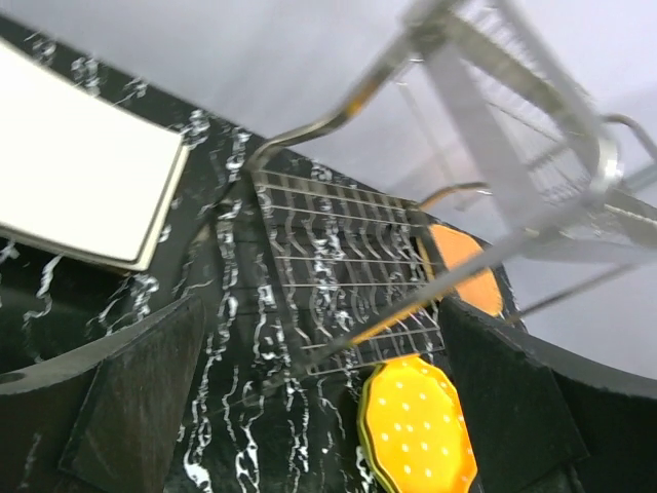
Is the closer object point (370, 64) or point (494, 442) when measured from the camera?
point (494, 442)

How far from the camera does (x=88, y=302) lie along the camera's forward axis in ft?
1.33

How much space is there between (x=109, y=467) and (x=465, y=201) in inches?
36.61

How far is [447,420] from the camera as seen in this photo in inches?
23.37

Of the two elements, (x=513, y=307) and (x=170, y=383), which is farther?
(x=513, y=307)

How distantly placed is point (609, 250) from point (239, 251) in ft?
1.40

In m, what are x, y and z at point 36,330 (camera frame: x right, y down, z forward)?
(-0.273, 0.074, 0.368)

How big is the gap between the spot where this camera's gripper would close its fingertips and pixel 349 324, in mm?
478

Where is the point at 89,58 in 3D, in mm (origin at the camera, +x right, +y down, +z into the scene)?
(-342, -273, 563)

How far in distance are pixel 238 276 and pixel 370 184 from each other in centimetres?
41.1

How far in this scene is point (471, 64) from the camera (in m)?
0.30

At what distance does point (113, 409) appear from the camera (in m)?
0.08

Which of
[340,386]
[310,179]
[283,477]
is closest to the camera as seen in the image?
[283,477]

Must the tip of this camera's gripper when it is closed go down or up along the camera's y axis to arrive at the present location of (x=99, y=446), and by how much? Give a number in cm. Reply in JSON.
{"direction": "down", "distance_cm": 1.9}

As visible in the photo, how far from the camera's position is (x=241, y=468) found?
0.42 m

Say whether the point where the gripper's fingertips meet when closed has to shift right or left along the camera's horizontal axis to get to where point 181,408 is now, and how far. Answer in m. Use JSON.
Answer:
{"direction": "left", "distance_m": 0.044}

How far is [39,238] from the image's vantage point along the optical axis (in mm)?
362

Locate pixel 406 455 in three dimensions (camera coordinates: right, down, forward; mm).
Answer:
(101, 272, 526)

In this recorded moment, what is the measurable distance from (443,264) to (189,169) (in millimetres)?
461

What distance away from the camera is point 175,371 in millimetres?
116

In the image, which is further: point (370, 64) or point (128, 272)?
point (370, 64)

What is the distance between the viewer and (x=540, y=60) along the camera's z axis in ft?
0.79

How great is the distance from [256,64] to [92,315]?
1.363 feet

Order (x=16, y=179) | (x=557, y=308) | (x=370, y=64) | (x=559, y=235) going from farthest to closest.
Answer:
(x=557, y=308)
(x=370, y=64)
(x=16, y=179)
(x=559, y=235)

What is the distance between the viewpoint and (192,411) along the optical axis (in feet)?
1.37

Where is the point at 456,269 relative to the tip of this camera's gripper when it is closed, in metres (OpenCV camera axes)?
(0.093, -0.005, 0.138)

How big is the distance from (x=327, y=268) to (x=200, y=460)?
333 mm
